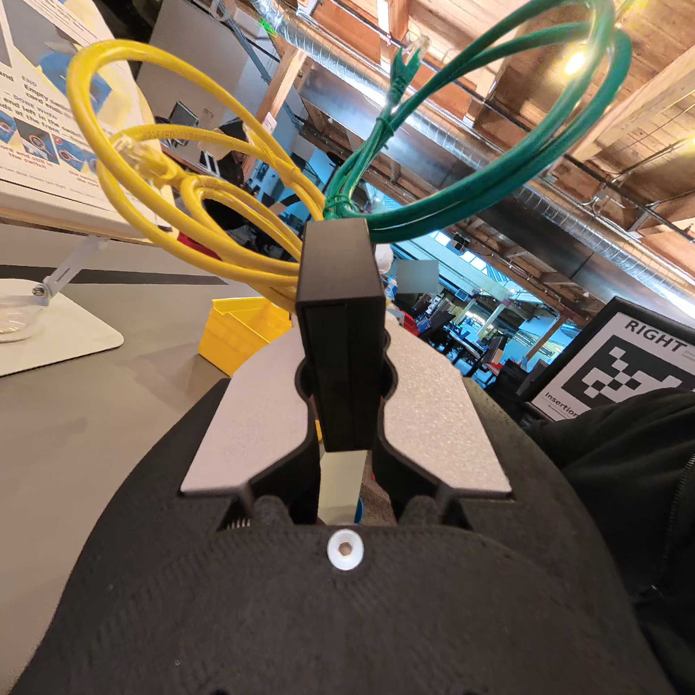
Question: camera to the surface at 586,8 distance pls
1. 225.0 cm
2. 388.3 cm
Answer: 1

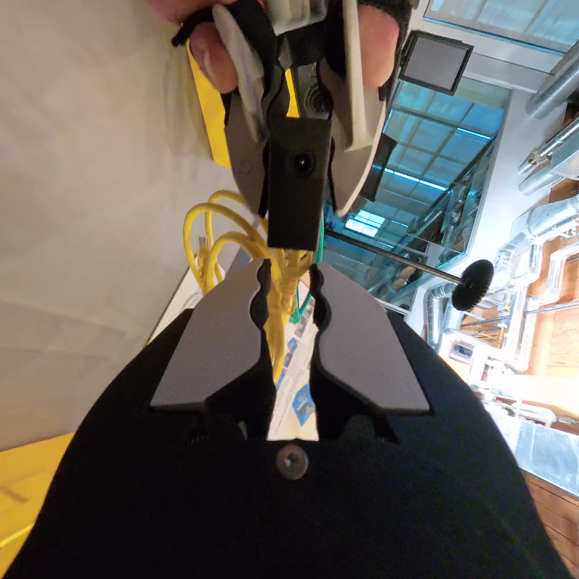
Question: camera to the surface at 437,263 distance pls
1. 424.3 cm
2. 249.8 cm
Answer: 1

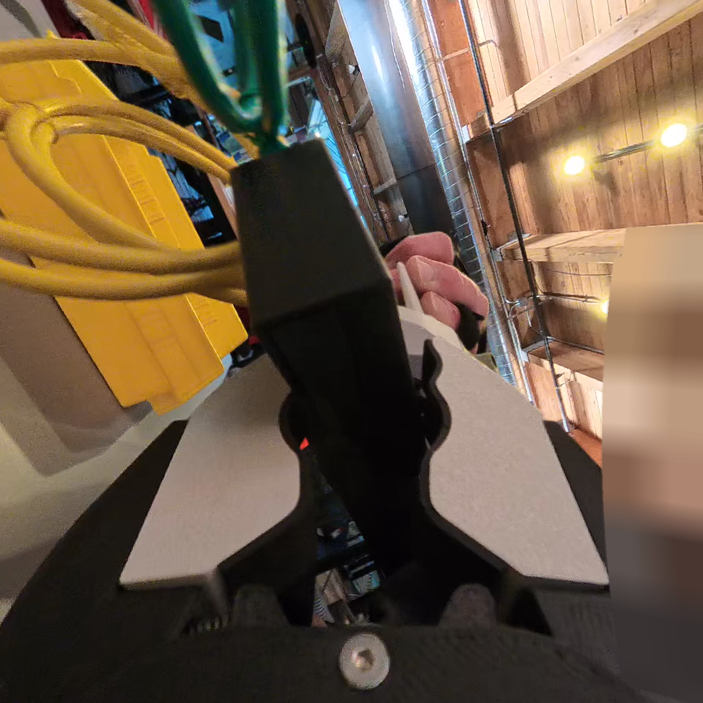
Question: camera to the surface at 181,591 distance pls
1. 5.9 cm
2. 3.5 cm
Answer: 1

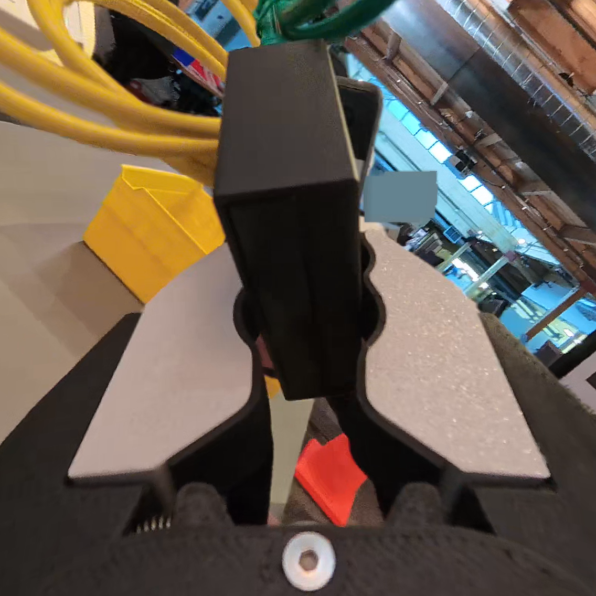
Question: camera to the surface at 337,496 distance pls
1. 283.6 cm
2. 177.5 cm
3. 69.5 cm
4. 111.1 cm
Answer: 2

